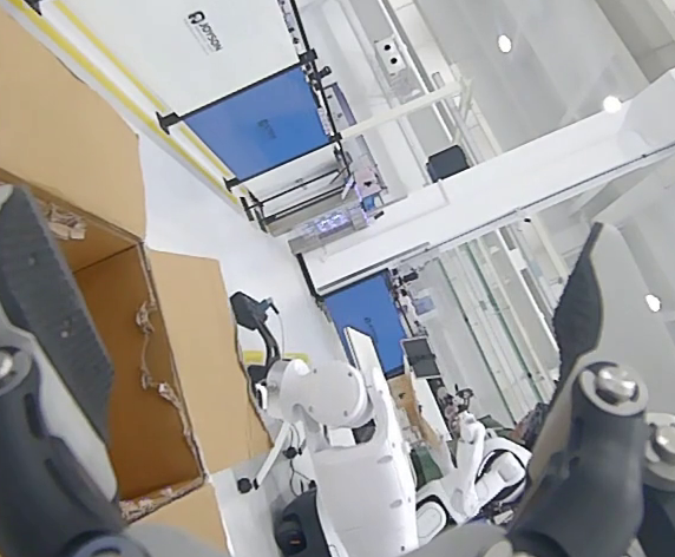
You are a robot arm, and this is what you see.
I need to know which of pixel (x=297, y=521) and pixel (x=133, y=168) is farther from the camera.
pixel (x=297, y=521)
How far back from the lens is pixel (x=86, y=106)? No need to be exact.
~0.5m
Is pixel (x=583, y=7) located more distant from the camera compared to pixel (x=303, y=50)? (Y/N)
Y
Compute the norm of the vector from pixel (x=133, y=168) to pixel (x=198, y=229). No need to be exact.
~3.3m
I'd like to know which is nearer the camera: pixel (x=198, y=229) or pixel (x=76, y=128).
pixel (x=76, y=128)
